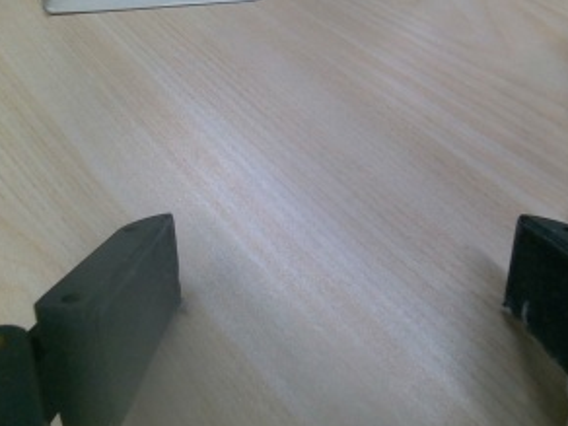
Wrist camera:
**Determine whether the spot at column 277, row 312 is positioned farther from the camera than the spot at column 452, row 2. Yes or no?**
no

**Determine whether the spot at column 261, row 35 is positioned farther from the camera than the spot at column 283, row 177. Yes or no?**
yes

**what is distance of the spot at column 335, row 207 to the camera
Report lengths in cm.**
11.5cm

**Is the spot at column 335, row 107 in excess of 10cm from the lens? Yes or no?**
yes

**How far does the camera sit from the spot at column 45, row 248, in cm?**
11.3cm

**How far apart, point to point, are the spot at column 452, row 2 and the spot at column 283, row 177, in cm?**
9.9cm

